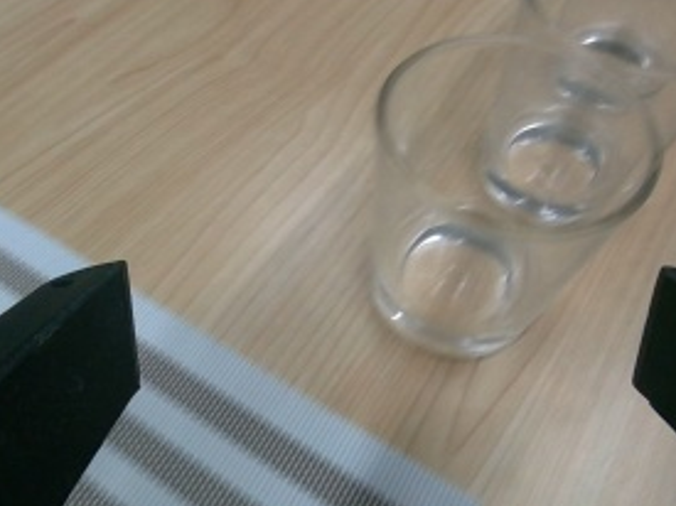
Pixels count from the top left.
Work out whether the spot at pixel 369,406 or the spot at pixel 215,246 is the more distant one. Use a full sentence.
When the spot at pixel 369,406 and the spot at pixel 215,246 are compared by camera distance, the farther is the spot at pixel 215,246.
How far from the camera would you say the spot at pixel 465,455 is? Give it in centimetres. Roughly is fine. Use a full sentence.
Relative to the camera, the spot at pixel 465,455 sits at a depth of 18 cm.
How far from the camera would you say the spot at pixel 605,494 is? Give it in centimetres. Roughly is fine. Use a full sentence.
Along the camera's viewing axis, the spot at pixel 605,494 is 17 cm out.
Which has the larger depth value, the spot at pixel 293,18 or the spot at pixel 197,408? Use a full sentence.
Of the spot at pixel 293,18 and the spot at pixel 197,408, the more distant from the viewpoint is the spot at pixel 293,18.
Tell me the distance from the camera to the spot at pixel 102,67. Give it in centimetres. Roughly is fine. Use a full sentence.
The camera is separated from the spot at pixel 102,67 by 28 cm.
